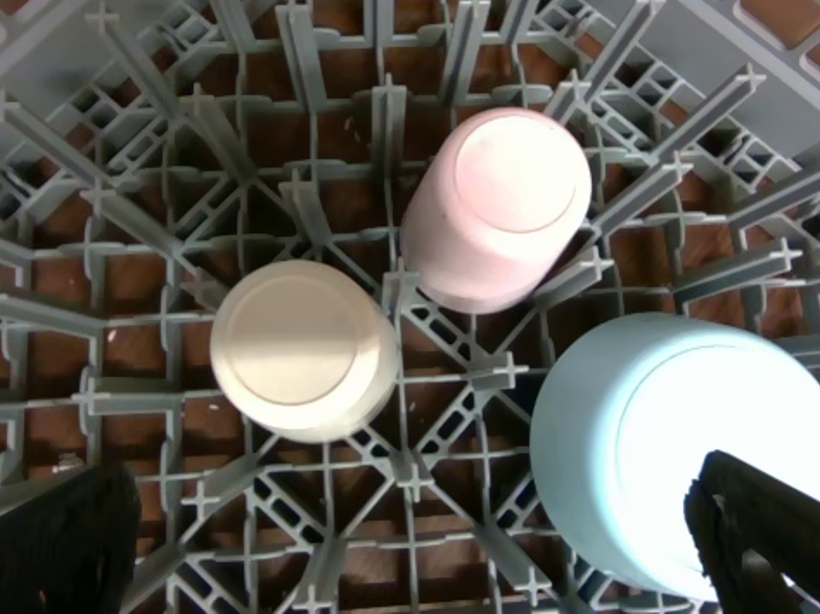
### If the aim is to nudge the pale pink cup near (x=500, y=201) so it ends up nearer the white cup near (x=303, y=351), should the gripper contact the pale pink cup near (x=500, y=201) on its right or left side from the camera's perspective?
right

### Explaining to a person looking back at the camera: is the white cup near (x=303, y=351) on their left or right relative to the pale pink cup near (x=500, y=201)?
right

